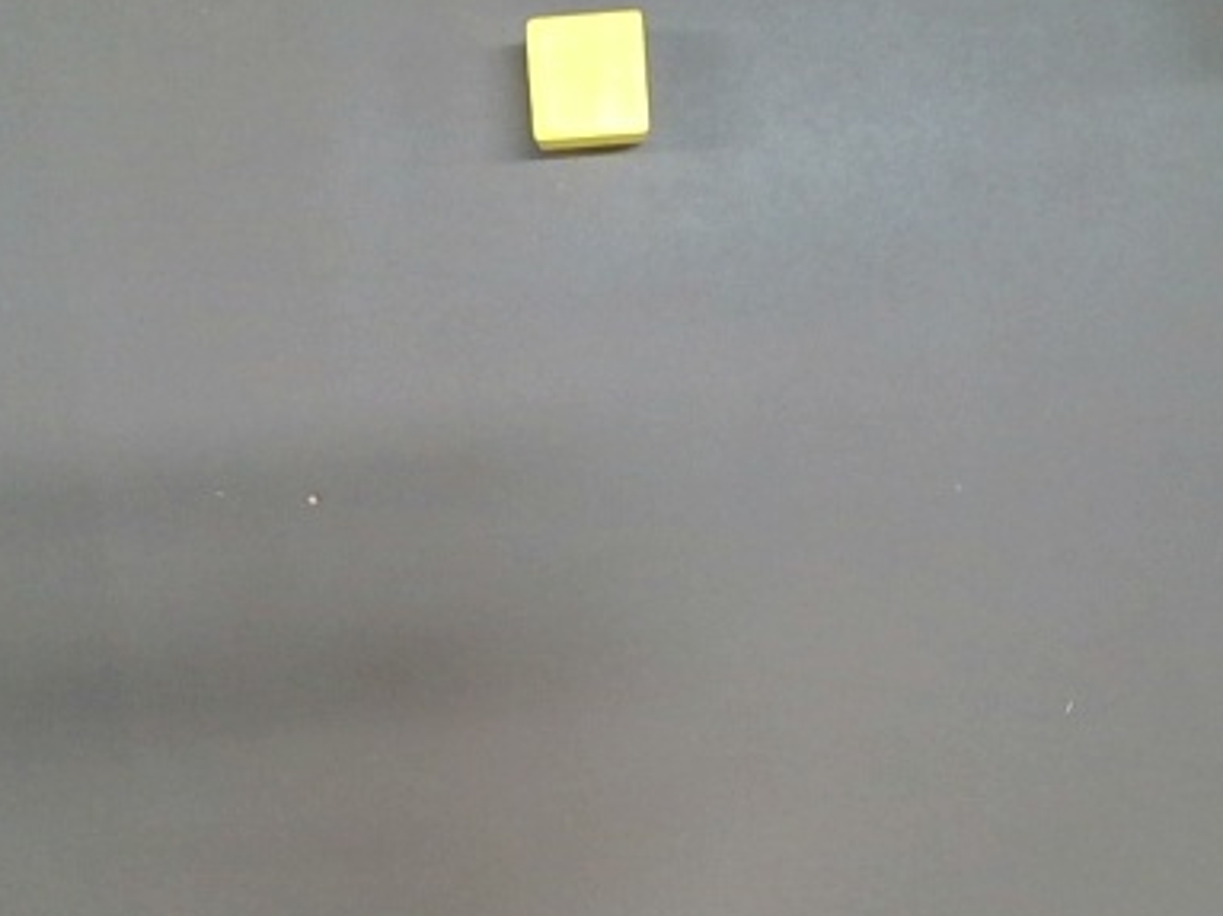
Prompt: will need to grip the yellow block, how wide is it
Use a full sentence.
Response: From the image, the width of the yellow block is estimated at 0.048 metres.

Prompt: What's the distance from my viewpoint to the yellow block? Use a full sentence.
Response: In camera coordinates, the yellow block has a depth of 0.516 metres.

